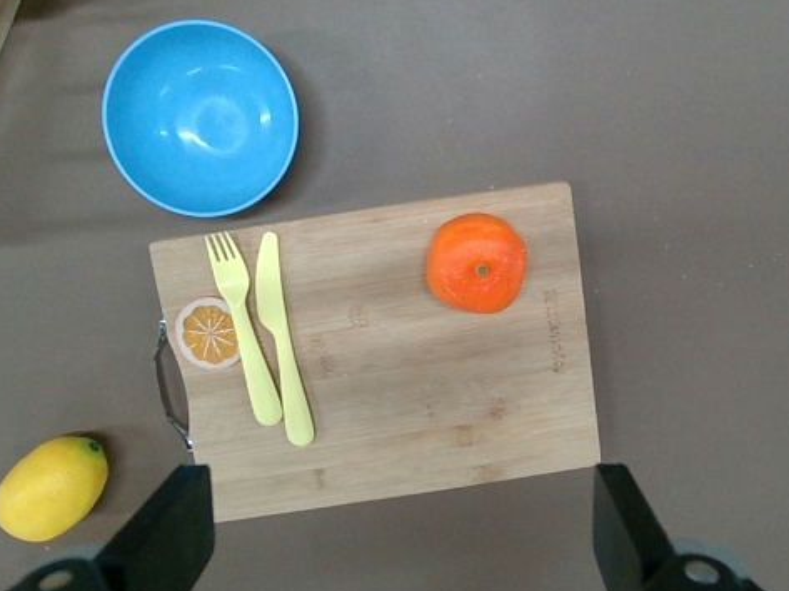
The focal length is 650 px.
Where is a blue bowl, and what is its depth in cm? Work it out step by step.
Pixel: (201, 114)
Edge pixels: (200, 20), (200, 216)
Size in the image = 216 - 20 = 196 px
Real size: about 13.4 cm
Depth = focal length * real size / size in the image = 650 * 13.4 / 196 = 44.4 cm
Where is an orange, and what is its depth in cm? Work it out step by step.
Pixel: (476, 259)
Edge pixels: (427, 252), (524, 271)
Size in the image = sqrt((524 - 427)^2 + (271 - 252)^2) = 99 px
Real size: about 7.0 cm
Depth = focal length * real size / size in the image = 650 * 7.0 / 99 = 46.0 cm
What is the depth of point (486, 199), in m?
0.503
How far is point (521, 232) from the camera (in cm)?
50.6
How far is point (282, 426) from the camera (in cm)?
51.9
